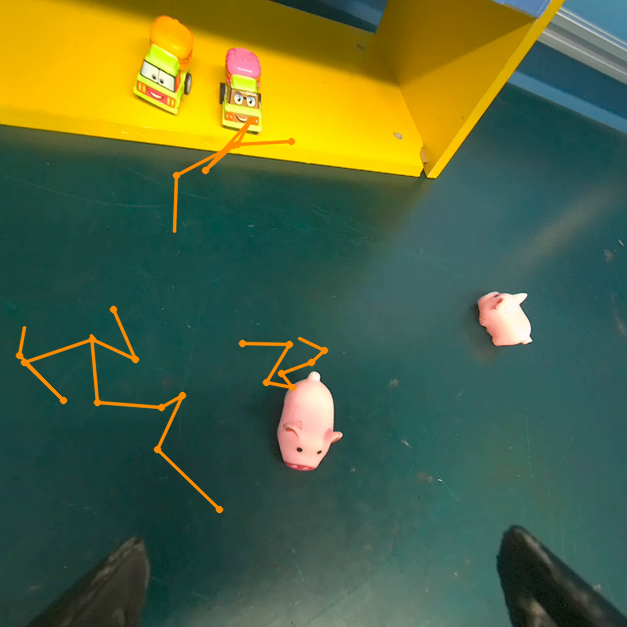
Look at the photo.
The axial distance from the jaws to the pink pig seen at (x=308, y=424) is 0.09 meters.
